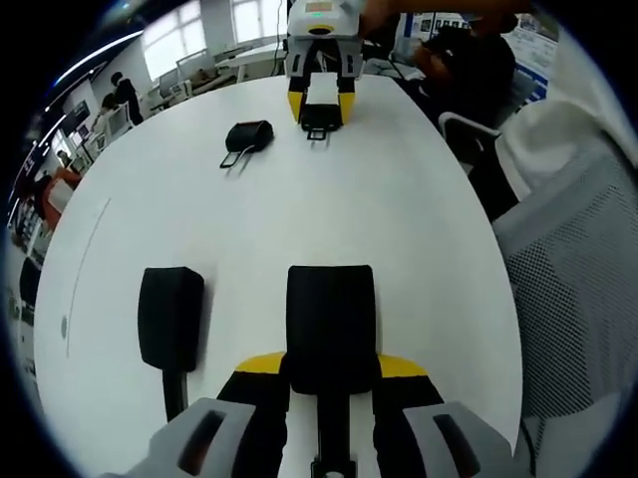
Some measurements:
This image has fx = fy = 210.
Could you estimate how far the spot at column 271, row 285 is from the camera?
roughly 15.0 centimeters
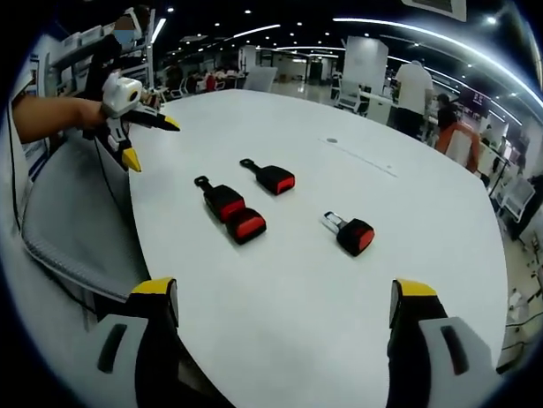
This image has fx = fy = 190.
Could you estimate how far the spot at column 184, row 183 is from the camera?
roughly 40.8 centimeters
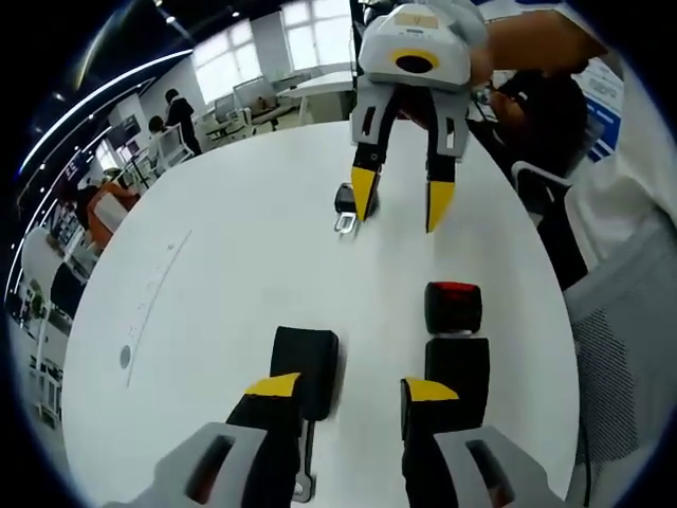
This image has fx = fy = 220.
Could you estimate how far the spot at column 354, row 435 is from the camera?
roughly 14.1 centimeters
